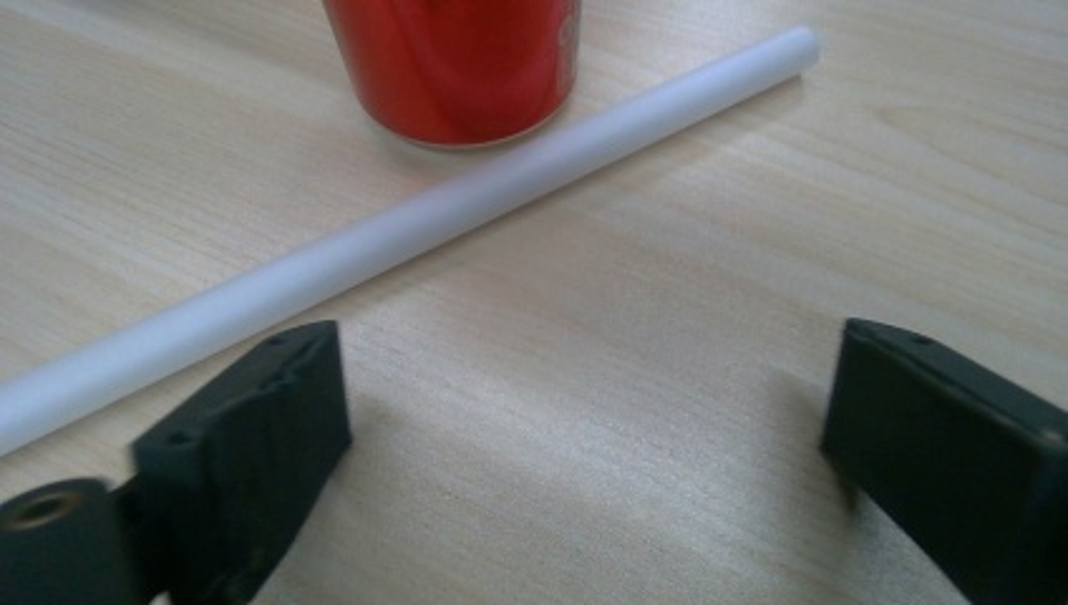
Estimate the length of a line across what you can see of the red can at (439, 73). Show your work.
True size ≈ 5.2 cm
Opposite edges: (348, 73), (575, 73)
Apparent size = 575 − 348 = 227 px
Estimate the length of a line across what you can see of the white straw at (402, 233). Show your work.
True size ≈ 1.1 cm
Opposite edges: (391, 209), (413, 255)
Apparent size = √((413 − 391)² + (255 − 209)²) = 51 px
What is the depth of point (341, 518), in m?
0.09
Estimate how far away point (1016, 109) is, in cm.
14.0
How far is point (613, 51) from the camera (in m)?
0.15
